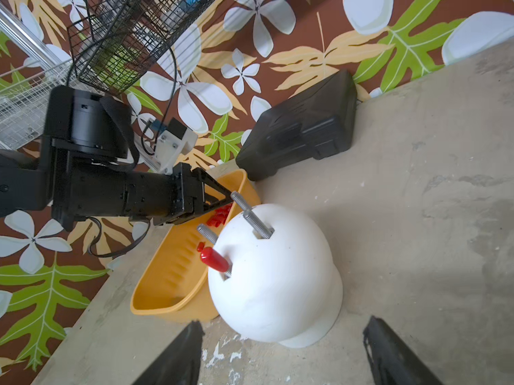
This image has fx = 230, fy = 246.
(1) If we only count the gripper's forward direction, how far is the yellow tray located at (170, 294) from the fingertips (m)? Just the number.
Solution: 0.214
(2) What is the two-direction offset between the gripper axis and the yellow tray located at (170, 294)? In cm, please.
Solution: left by 19.0 and down by 20.8
